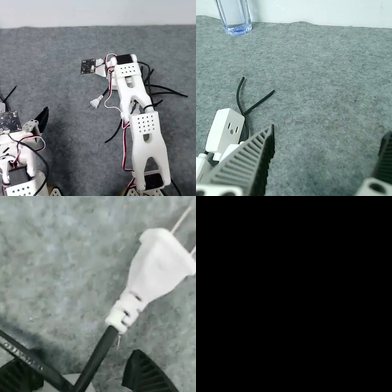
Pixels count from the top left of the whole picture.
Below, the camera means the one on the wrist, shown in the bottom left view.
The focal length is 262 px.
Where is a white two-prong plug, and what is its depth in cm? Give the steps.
Position in the image: (158, 263)
Opposite edges: (137, 251), (170, 291)
Size in the image = √((170 - 137)² + (291 - 251)²) = 52 px
Physical size ≈ 2.1 cm
Depth = focal length × physical size / size in the image = 262 × 2.1 / 52 = 10.6 cm
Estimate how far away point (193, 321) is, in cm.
12.8
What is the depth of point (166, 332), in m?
0.127
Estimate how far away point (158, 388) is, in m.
0.100
